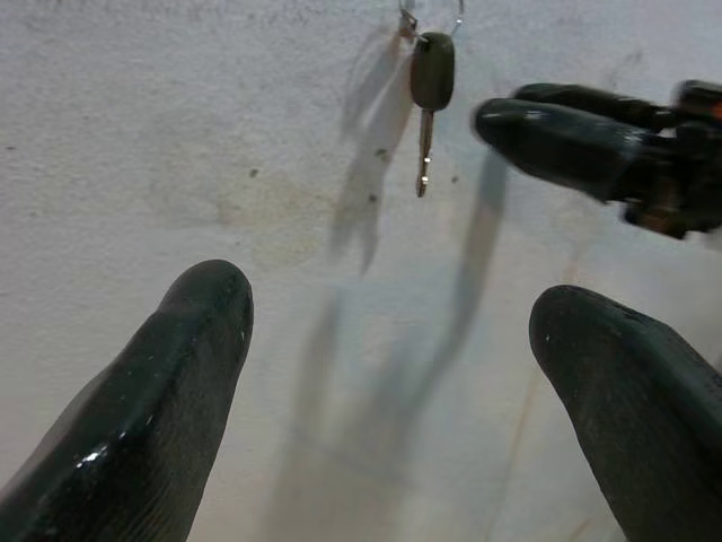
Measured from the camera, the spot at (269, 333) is 11.0 in away.
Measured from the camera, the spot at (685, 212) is 7.1 in away.
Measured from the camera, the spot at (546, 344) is 3.9 in away.
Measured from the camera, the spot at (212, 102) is 8.1 in away.
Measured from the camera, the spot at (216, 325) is 3.1 in away.
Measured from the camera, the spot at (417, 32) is 8.9 in away.
